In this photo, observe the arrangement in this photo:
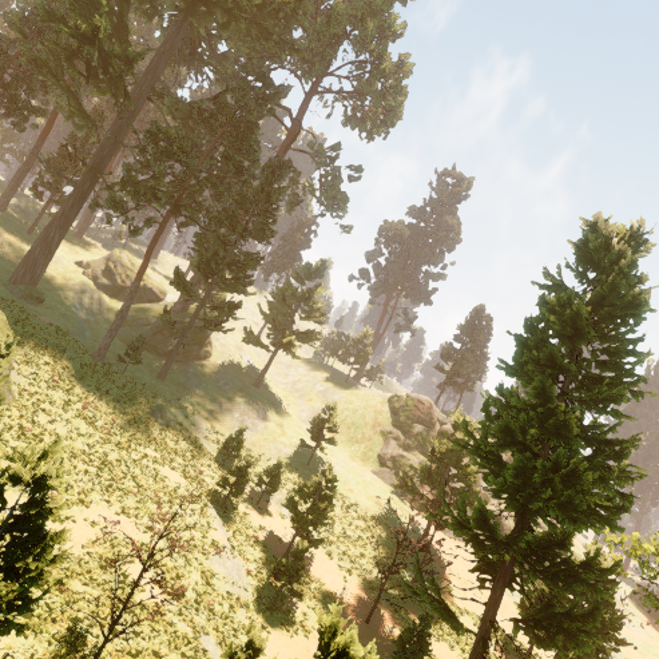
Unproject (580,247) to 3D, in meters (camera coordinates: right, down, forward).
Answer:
(11.89, -3.90, 21.28)

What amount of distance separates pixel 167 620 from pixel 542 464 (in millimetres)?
15166

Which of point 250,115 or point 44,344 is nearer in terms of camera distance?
point 44,344

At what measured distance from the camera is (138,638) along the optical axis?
14.0 metres

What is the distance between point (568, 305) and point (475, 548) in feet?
36.5

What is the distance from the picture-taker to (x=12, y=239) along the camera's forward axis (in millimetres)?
41321

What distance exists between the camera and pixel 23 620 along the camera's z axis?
38.6ft

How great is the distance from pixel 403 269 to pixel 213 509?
57383mm

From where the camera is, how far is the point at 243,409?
4222 cm

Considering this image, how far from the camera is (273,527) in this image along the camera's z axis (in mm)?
29330

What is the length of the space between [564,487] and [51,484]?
17.6 metres

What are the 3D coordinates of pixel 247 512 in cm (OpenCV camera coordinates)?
(-566, 1250, 2905)

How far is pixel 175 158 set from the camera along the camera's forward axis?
35.0 metres

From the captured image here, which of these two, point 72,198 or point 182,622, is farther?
point 72,198

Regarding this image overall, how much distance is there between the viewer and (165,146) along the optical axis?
35.3 m

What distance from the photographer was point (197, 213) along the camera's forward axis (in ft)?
124

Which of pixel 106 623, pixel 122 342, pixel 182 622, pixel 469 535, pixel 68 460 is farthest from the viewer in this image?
pixel 122 342

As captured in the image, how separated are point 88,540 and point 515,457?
17733 millimetres

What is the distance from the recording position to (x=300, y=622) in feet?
71.2

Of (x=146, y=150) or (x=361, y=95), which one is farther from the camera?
(x=361, y=95)

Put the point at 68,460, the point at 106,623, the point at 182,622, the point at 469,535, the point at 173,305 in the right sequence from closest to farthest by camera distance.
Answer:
1. the point at 106,623
2. the point at 182,622
3. the point at 469,535
4. the point at 68,460
5. the point at 173,305

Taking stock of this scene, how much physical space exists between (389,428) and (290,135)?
35782 millimetres

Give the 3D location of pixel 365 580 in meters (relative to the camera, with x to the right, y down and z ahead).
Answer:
(2.28, 16.66, 28.86)
